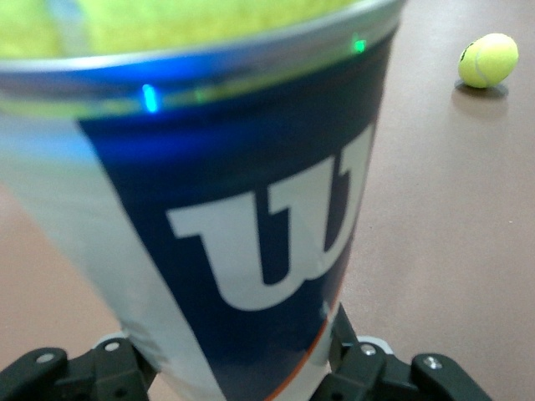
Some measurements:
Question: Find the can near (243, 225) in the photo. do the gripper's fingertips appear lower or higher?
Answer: lower

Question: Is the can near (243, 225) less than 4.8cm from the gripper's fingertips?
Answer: no

